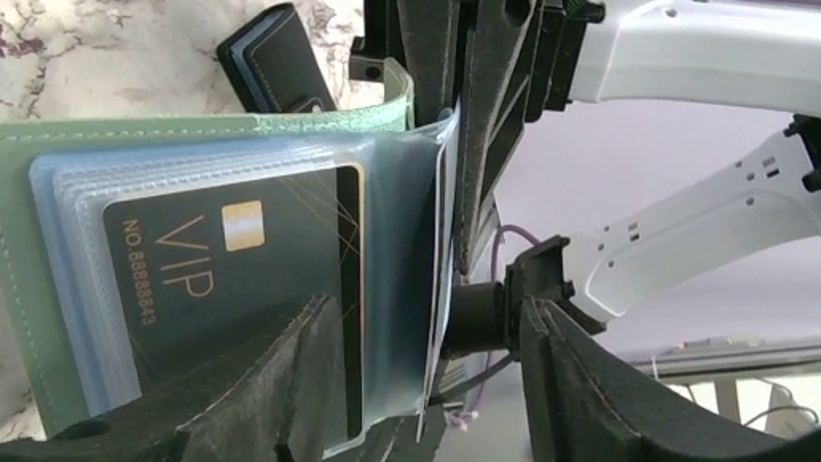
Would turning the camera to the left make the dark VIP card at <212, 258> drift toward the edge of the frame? No.
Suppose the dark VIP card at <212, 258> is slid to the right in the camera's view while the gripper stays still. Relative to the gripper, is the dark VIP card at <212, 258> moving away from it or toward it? Toward it.
